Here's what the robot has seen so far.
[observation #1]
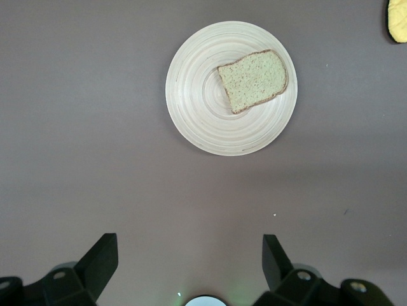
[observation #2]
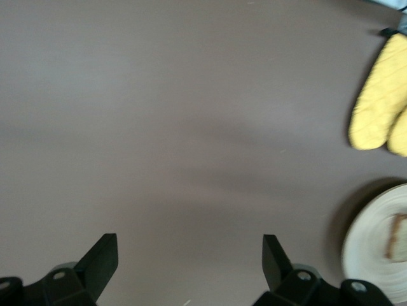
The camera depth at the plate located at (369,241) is 23 inches.
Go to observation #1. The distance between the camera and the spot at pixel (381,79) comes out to 23 inches.
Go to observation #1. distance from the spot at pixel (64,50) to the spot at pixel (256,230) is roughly 27 inches
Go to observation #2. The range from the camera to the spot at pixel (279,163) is 20 inches.
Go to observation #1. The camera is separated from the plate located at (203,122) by 24 inches.
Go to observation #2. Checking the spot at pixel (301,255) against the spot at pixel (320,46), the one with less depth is the spot at pixel (320,46).
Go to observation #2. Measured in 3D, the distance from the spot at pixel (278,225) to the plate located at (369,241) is 10 inches.
